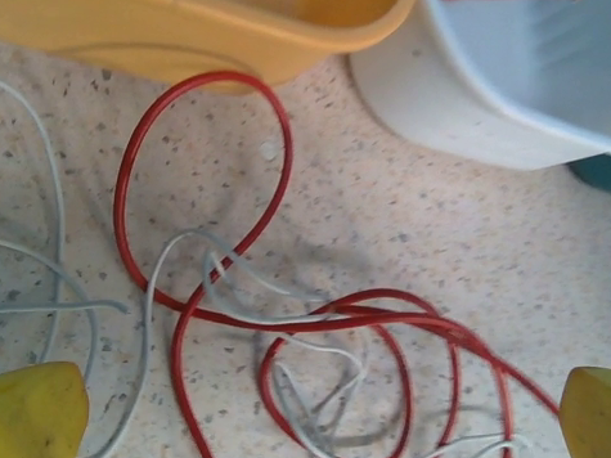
Please tell me the depth of pixel (296,152) as seen from the camera. Use centimeters.
20.3
Given pixel (603,193) and pixel (427,323), return the one farther from the camera.
pixel (603,193)
If I'm looking through this camera, how far away is pixel (351,156)? Use centimeters.
21.8
Give the depth of pixel (160,292) relative to the camera. Use centimeters.
16.1
